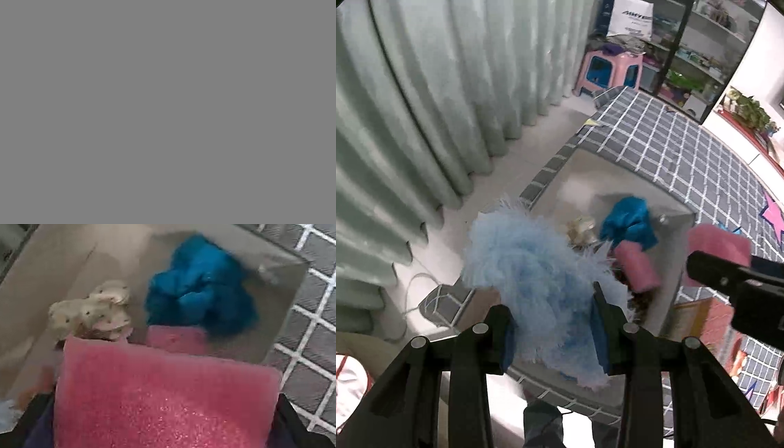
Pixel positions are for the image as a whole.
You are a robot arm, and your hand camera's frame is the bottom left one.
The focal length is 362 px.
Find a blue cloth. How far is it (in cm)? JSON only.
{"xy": [200, 289], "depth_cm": 28.4}
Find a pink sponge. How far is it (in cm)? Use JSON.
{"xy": [165, 420], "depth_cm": 10.2}
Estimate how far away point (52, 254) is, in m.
0.30
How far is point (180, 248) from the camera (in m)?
0.30
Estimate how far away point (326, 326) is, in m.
0.29
